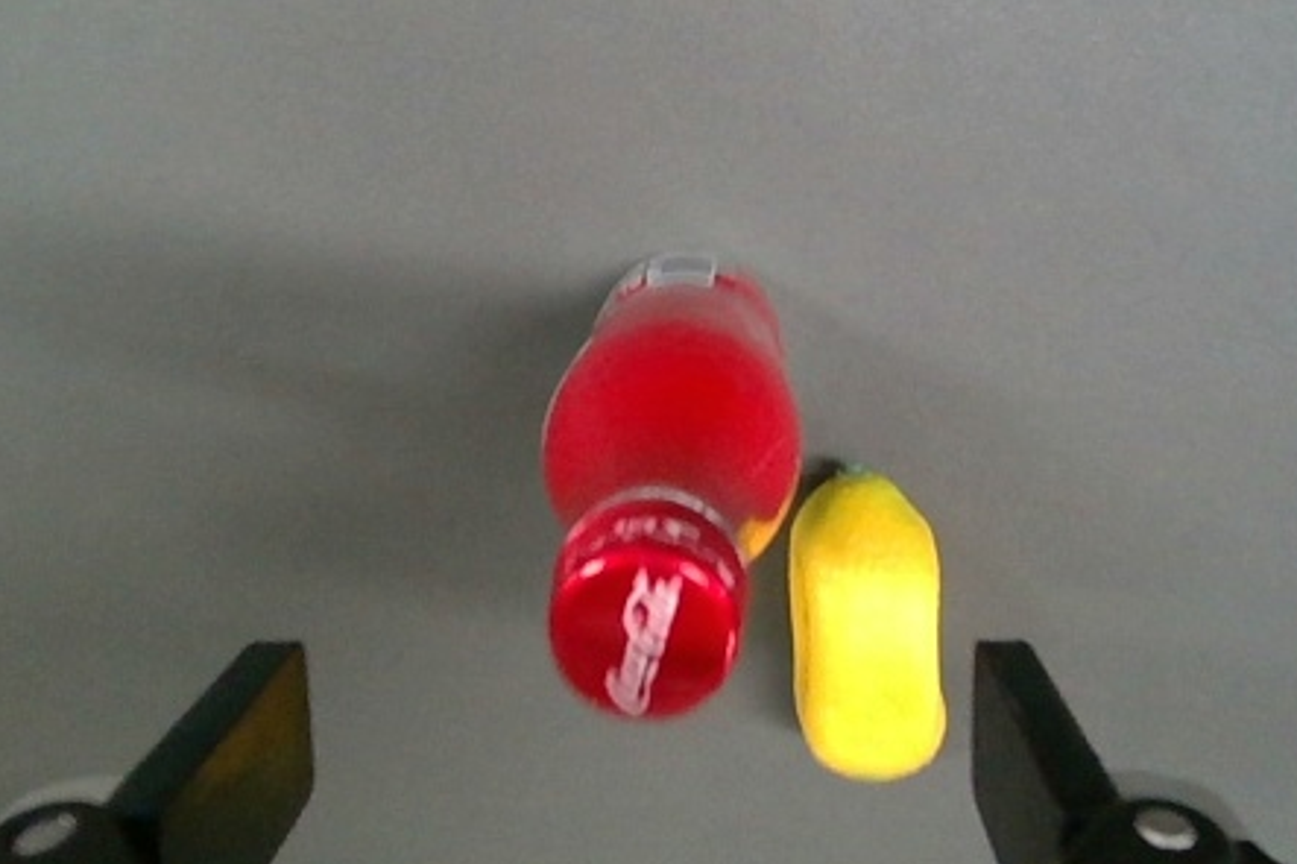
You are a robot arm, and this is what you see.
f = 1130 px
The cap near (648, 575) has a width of 2.5cm.
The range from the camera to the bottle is 18.0cm.
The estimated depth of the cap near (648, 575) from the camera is 14.4cm.
